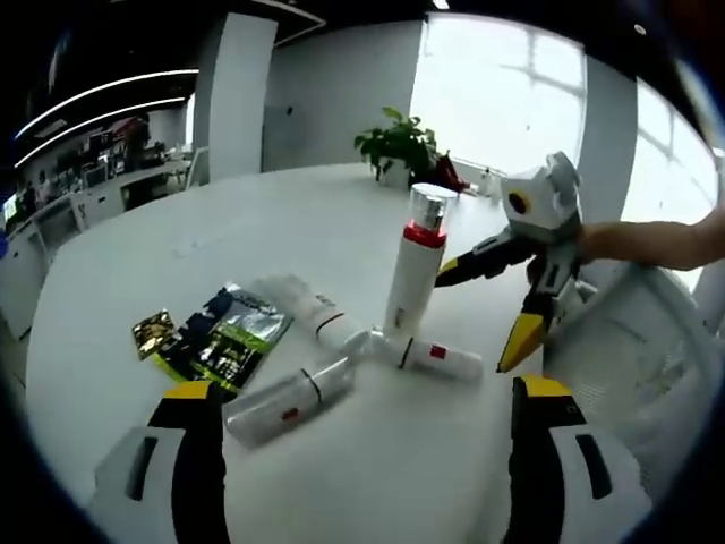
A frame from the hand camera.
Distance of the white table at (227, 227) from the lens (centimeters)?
about 46.6 cm
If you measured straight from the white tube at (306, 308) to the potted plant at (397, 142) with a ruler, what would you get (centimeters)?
about 83.0 cm
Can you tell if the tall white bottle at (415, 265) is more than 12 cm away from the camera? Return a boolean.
true
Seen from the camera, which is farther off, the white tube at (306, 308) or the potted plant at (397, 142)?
the potted plant
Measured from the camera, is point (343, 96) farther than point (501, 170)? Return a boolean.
true
